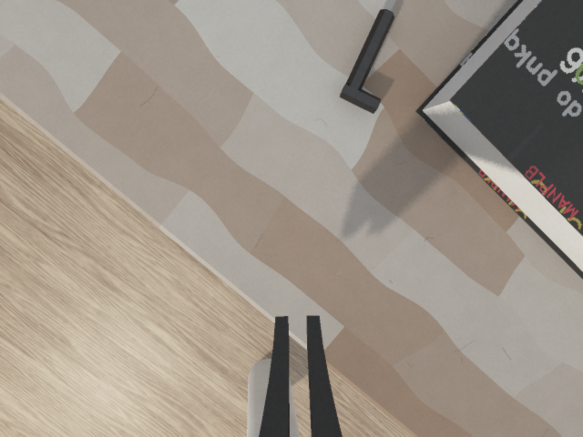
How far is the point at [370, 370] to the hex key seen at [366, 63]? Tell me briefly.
Roughly 12.1 cm.

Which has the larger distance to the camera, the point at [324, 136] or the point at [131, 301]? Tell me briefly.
the point at [131, 301]

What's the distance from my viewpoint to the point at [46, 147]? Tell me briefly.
That's 93.4 cm.

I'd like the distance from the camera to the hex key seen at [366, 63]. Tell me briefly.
Around 17.2 cm.

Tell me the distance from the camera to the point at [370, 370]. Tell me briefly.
That's 19.2 cm.

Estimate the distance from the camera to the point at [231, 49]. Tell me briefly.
Its depth is about 17.3 cm.

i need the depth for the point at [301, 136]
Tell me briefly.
About 17.9 cm.

